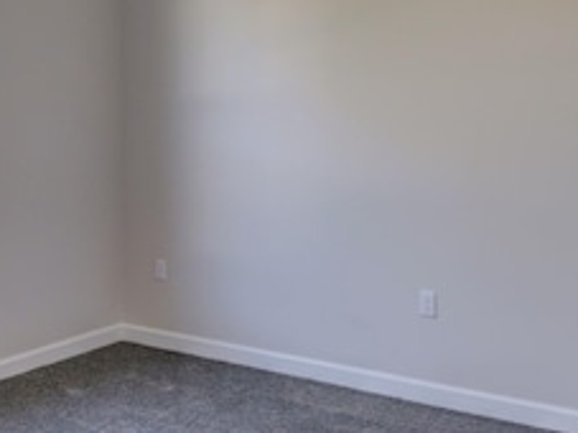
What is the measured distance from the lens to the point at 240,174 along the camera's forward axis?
419cm

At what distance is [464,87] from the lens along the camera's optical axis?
11.7 ft

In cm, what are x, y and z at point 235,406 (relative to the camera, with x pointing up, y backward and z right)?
(-85, -365, -26)

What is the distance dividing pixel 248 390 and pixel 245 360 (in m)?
0.40

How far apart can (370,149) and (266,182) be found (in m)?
0.61

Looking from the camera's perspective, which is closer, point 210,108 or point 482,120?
point 482,120

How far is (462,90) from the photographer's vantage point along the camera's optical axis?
356 centimetres

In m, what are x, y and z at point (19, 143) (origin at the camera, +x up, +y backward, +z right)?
(0.38, -3.90, -1.41)

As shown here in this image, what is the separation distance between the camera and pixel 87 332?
4.45 meters

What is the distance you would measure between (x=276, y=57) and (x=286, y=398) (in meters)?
1.68

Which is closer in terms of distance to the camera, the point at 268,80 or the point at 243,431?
the point at 243,431

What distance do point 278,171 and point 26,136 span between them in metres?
1.33

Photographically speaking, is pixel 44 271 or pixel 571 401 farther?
pixel 44 271

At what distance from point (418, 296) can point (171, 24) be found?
6.55 ft

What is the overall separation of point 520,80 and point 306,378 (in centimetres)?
177

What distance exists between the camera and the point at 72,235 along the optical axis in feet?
14.1

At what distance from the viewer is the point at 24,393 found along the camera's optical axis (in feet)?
12.1

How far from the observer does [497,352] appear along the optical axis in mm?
3625

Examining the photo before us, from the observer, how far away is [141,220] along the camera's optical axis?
4.57m

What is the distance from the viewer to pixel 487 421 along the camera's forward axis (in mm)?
3596

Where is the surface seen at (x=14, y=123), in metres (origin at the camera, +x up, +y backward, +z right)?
(0.48, -3.86, -1.43)
